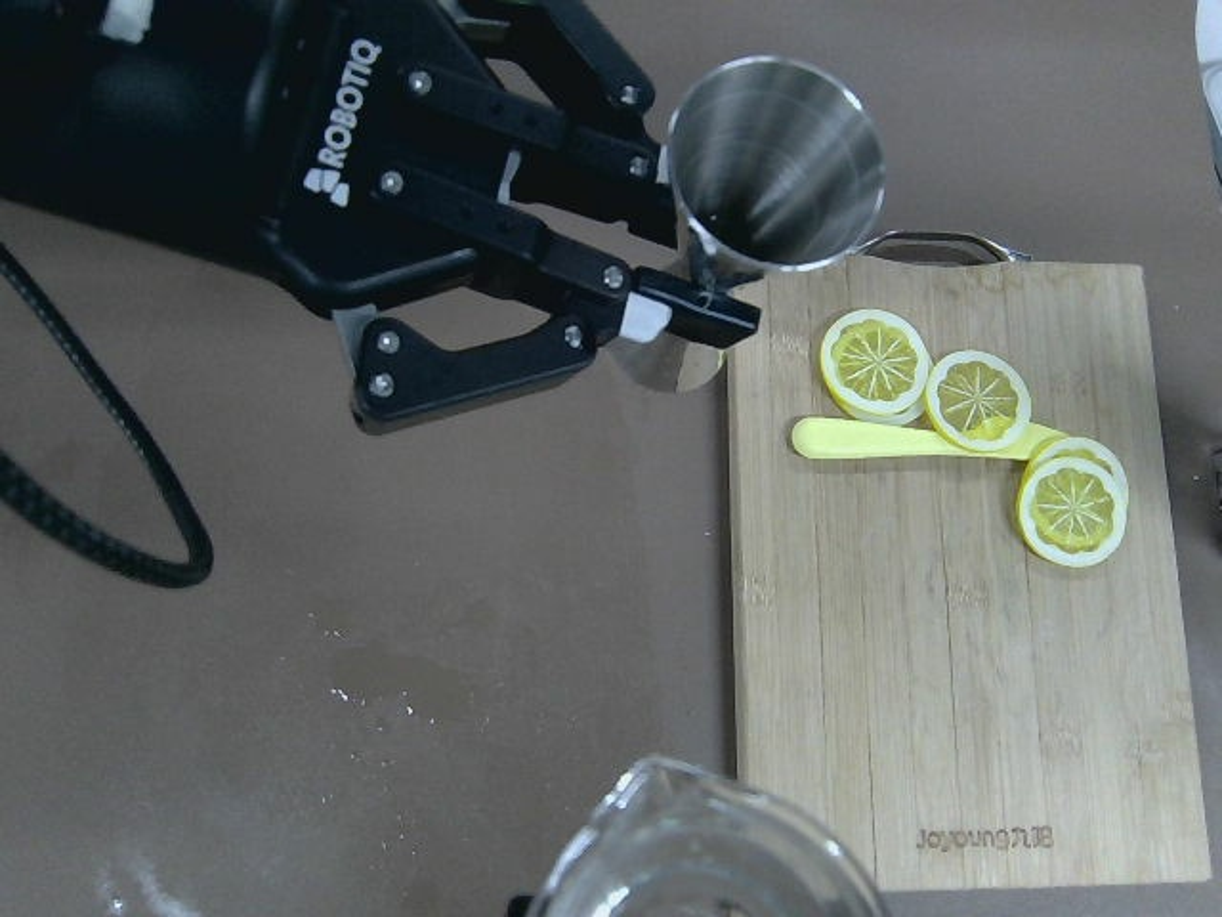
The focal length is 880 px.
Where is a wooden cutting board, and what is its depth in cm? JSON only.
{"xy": [974, 705], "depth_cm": 44.7}
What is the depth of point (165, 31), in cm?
18.3
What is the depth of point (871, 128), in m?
0.187
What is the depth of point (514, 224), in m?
0.209
